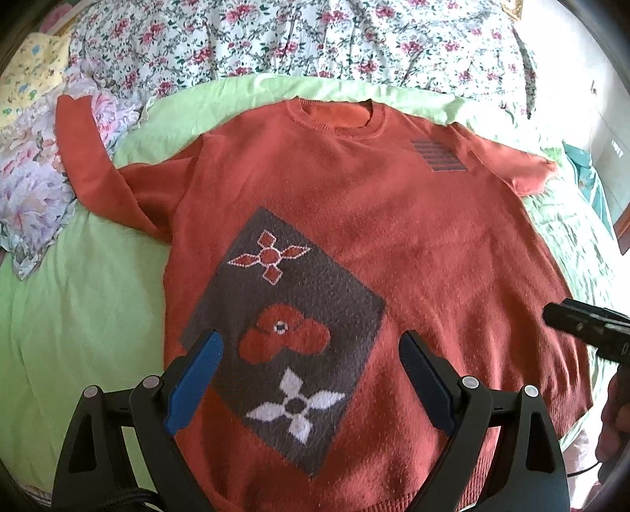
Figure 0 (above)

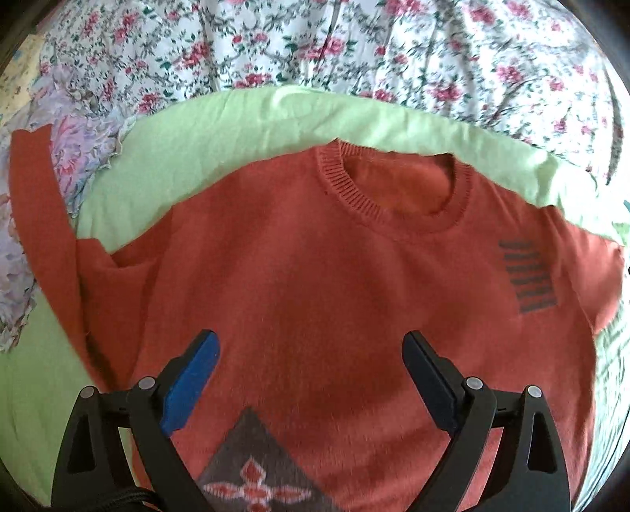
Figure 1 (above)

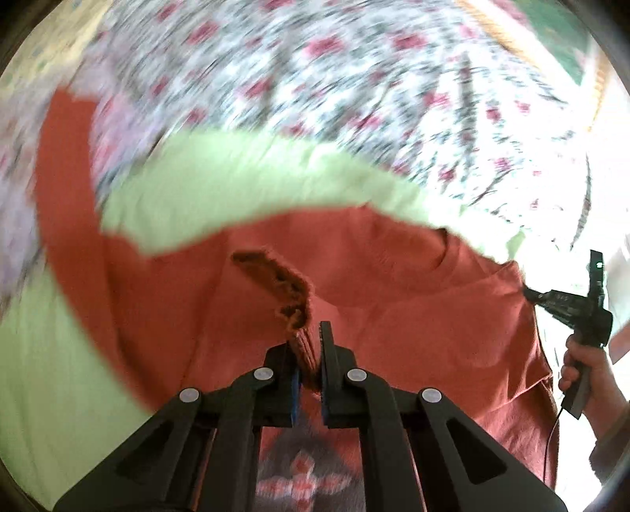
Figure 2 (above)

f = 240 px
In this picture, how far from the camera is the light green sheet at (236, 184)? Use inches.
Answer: 11.8
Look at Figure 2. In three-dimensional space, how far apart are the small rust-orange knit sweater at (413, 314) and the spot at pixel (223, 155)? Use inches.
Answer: 13.0
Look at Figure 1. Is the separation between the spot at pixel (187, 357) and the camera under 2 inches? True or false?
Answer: false
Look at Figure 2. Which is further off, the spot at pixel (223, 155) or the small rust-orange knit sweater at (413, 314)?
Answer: spot at pixel (223, 155)
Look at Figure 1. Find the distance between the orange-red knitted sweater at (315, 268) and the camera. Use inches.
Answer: 7.1
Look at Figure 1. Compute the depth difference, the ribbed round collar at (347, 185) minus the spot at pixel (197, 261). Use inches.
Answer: 1.6
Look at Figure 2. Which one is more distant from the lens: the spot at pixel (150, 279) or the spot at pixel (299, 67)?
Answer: spot at pixel (299, 67)
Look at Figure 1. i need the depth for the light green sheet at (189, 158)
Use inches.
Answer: 9.1
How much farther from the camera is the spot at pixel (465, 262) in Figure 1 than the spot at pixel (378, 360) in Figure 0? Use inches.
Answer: 1.2
